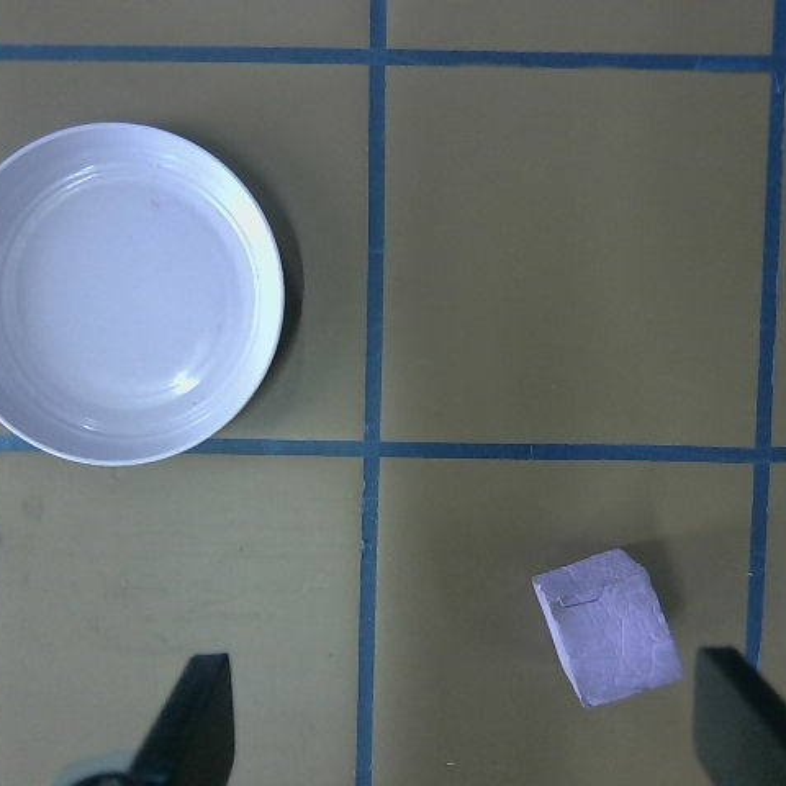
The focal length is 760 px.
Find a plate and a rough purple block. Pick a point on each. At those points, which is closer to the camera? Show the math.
Plate: at (117, 295), depth ≈ 46.0 cm
Rough purple block: at (600, 605), depth ≈ 40.9 cm
Comparison: 40.9 < 46.0
Answer: rough purple block
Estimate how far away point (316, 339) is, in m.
0.463
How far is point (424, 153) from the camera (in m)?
0.459
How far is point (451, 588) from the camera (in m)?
0.468
